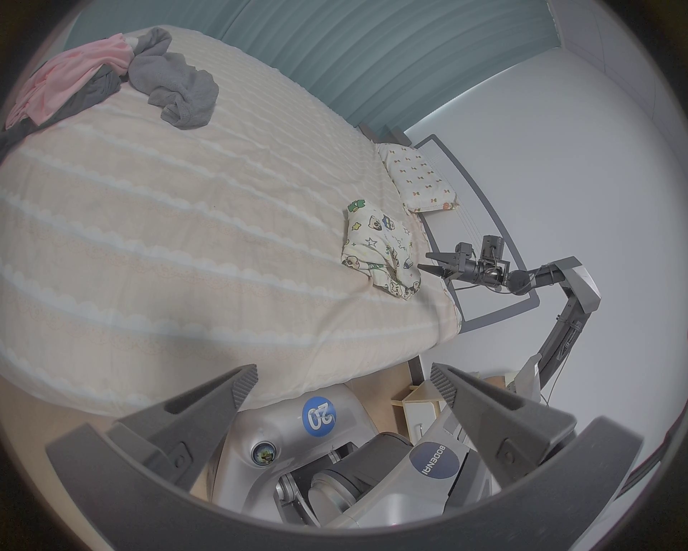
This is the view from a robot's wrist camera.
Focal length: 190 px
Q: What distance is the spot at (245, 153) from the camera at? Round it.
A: I'd estimate 30 centimetres.
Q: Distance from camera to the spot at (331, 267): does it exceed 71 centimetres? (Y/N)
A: N
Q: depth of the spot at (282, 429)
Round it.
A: The depth is 29 centimetres.
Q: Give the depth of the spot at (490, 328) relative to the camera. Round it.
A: Around 83 centimetres.
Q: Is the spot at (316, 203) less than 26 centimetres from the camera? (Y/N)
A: N
